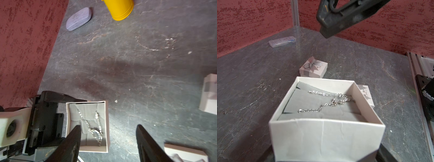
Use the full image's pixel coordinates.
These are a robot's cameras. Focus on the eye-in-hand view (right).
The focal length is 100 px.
The surface at (x=259, y=75) and the lid seen at (x=313, y=69): distance?
approx. 18.8 cm

Tell me how far into the scene the surface at (x=303, y=30) sits, measured from the camera.
approx. 67.8 cm

What's the distance from my viewpoint to the surface at (x=426, y=10)?
approx. 45.7 cm

camera to the lid seen at (x=313, y=69) distance pls
approx. 34.3 cm

Please estimate how far the surface at (x=218, y=64) lies from the surface at (x=219, y=30).
approx. 13.2 cm

how far away is the surface at (x=429, y=72) from the camera in this shot
approx. 44.8 cm

Depth reading at the surface at (x=228, y=72)?
approx. 35.3 cm

How far is the surface at (x=228, y=72) from the surface at (x=303, y=30)?
approx. 46.8 cm

